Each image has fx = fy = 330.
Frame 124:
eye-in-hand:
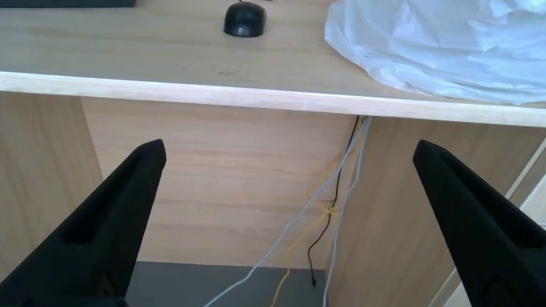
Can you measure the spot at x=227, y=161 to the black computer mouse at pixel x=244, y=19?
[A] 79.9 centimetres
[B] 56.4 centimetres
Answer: B
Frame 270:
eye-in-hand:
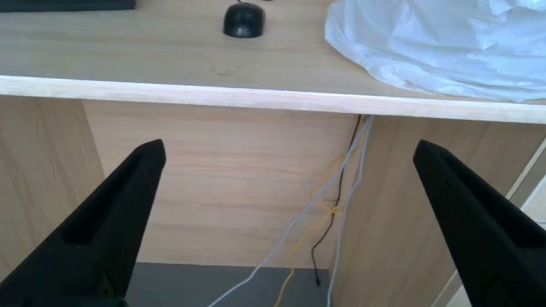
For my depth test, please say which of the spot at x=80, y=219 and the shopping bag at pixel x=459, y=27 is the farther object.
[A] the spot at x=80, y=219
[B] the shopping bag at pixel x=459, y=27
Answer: B
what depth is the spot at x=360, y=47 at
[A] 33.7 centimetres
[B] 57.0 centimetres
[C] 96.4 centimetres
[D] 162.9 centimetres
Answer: A
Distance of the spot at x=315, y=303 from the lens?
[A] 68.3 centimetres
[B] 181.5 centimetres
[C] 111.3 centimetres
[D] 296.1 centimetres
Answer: C
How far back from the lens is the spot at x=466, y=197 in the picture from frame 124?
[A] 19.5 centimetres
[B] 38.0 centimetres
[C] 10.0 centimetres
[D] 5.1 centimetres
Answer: C
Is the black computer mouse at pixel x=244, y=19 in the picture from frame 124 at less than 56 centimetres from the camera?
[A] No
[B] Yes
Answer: B
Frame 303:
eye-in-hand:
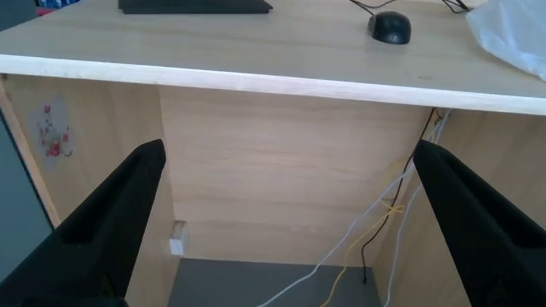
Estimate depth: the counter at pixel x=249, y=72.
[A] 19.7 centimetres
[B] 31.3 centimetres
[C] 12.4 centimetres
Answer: B
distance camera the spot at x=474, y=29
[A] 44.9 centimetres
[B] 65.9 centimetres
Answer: A
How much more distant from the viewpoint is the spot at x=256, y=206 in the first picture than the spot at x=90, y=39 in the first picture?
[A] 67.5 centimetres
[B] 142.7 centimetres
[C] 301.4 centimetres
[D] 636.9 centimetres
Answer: A
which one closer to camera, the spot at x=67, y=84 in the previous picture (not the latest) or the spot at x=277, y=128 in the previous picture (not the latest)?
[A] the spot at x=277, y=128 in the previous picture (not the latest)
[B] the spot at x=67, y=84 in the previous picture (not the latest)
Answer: B
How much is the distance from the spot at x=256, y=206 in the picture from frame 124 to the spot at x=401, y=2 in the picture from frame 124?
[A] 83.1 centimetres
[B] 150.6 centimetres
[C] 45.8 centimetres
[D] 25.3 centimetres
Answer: A
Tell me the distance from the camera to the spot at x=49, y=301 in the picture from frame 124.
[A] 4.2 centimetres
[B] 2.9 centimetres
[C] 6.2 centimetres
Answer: C
